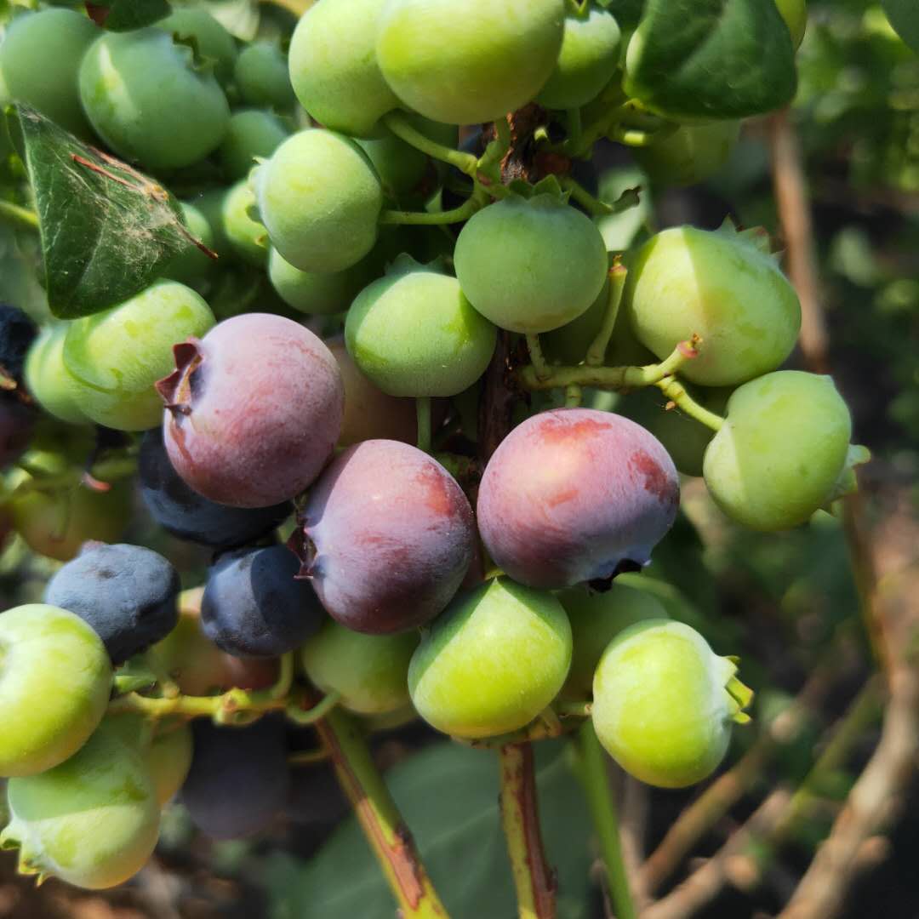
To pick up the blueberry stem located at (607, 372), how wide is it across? about 0.2 cm
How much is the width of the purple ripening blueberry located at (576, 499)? about 1.5 cm
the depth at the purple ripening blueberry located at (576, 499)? about 11.1 cm
